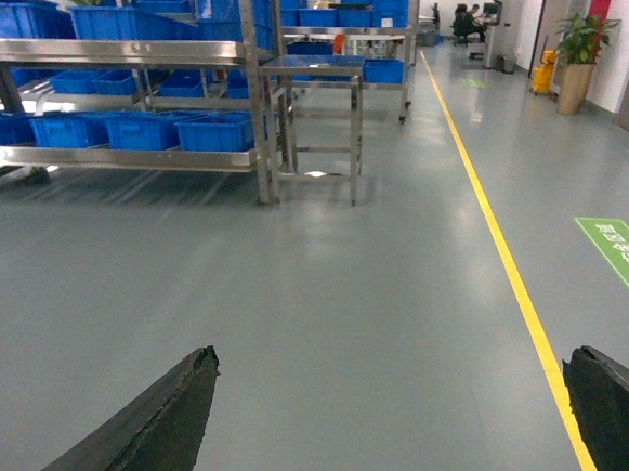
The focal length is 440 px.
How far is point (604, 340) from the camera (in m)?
1.599
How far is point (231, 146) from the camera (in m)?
2.343
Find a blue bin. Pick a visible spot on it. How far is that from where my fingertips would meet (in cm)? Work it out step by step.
Where the fingertips would meet: at (387, 359), depth ≈ 10.1 cm
Blue bin: at (83, 128), depth ≈ 242.2 cm
Ahead = object depth − fingertip depth = 242.2 − 10.1 = 232.1 cm
Right of the fingertips ≈ -149.3 cm
Down from the fingertips ≈ -77.0 cm
Distance = √(ahead² + right² + down²) = √(232.1² + (-149.3)² + (-77.0)²) = 286.5 cm
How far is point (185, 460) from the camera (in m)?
0.086
